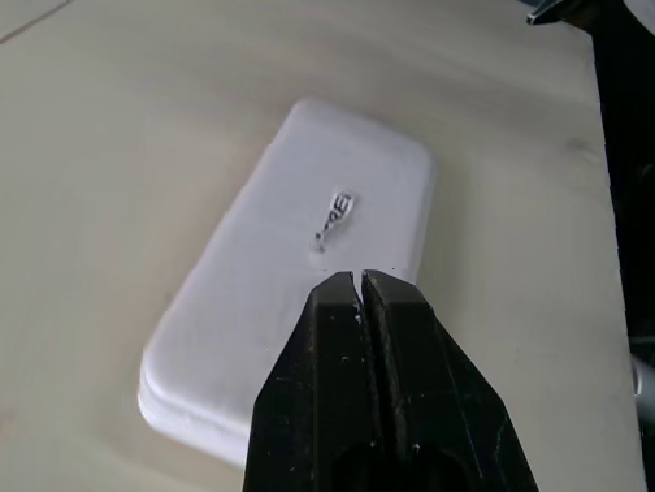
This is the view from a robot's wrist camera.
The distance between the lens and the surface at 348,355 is 0.068 m.
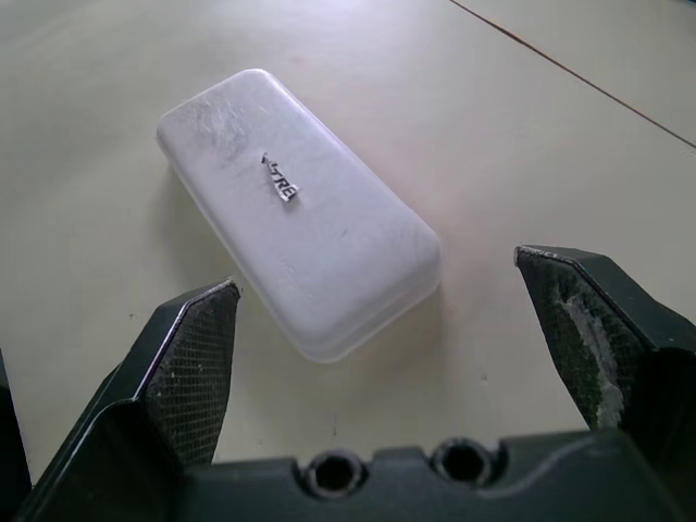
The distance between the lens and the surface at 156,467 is 0.063 m.
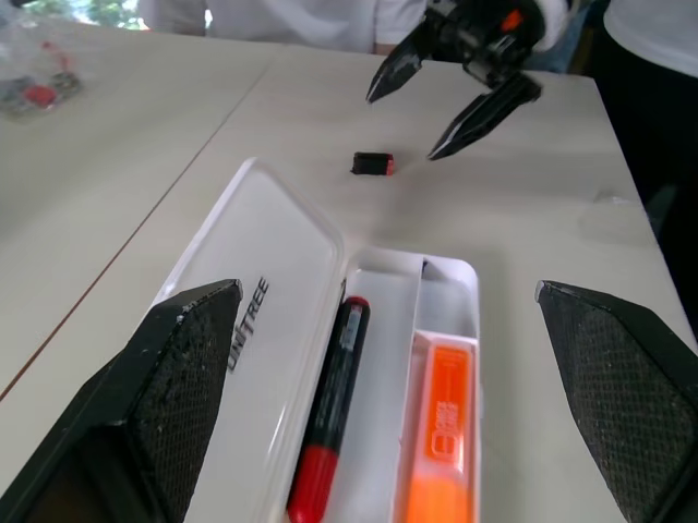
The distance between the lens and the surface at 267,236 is 0.237 m.
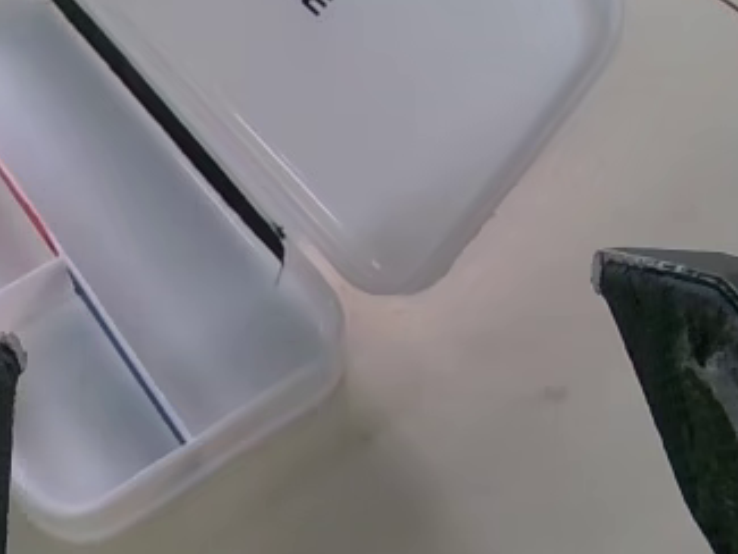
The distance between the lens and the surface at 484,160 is 0.197 m.
